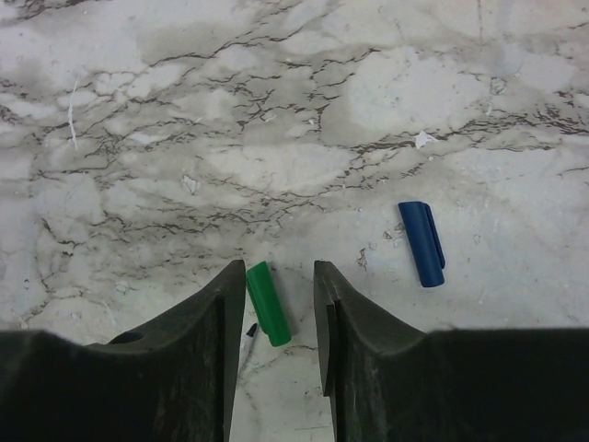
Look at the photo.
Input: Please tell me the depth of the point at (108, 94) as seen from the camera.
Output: I'd estimate 20.2 cm.
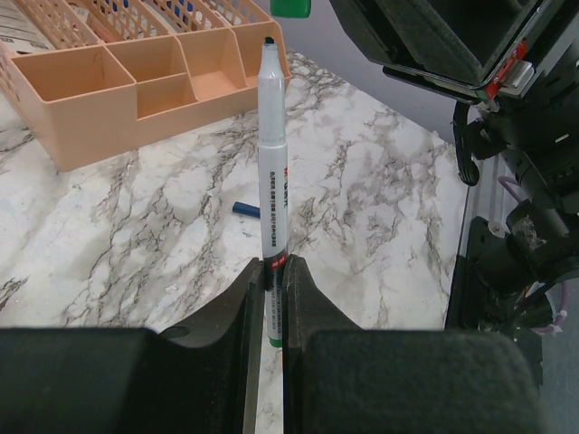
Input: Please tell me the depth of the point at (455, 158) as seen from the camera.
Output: I'd estimate 61.4 cm.
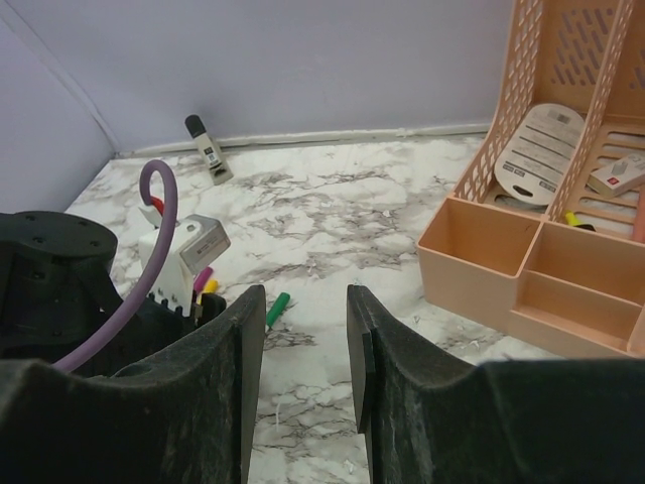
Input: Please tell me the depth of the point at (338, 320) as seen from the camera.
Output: I'd estimate 41.1 cm.
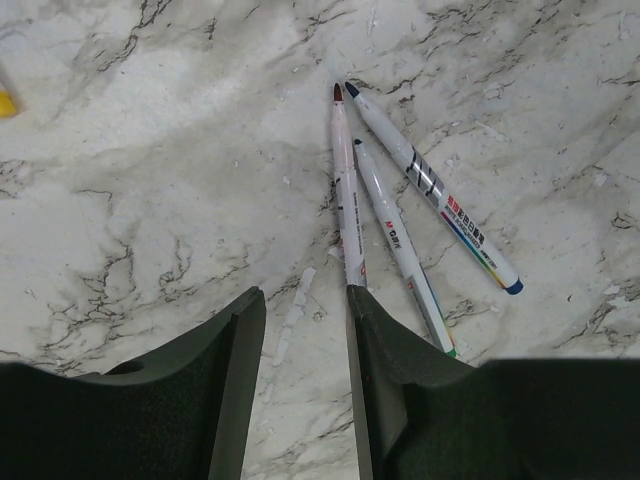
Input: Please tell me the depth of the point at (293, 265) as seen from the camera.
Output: I'd estimate 19.6 cm.
